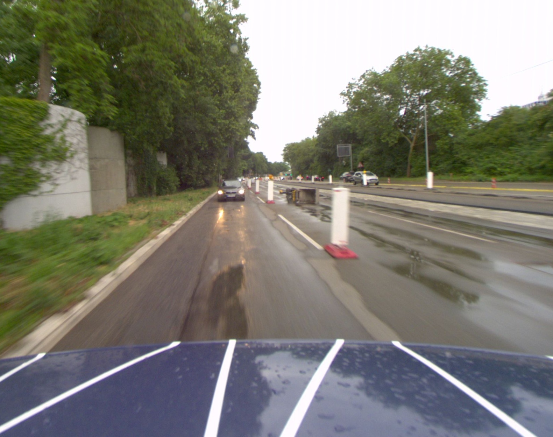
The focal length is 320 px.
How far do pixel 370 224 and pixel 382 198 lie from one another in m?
9.66

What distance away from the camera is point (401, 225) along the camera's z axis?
1007 centimetres

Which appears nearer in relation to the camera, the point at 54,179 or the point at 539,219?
the point at 54,179

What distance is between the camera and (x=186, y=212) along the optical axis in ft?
44.2

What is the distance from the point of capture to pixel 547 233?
880cm

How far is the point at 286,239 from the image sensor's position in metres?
8.28

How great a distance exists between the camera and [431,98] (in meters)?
44.4

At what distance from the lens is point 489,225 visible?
395 inches

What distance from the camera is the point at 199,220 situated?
475 inches

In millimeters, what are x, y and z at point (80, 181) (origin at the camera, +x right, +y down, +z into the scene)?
(-7285, -1353, 10810)

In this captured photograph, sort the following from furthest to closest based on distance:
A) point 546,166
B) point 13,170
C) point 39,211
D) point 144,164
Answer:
point 546,166 → point 144,164 → point 39,211 → point 13,170

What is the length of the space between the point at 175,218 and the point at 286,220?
405cm

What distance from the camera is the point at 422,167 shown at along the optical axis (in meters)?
45.1

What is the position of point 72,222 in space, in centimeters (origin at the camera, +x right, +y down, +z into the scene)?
(-643, 15, 927)

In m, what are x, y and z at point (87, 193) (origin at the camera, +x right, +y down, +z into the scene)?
(-7.32, -0.93, 11.31)

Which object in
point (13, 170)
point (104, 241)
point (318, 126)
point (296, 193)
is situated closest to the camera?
point (104, 241)

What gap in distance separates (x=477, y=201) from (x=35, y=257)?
16339 millimetres

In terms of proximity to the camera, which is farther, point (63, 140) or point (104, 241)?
point (63, 140)

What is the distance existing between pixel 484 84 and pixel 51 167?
4874 cm

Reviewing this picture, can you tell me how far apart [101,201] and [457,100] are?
150 ft

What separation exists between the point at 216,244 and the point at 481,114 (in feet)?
147

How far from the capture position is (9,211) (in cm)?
864
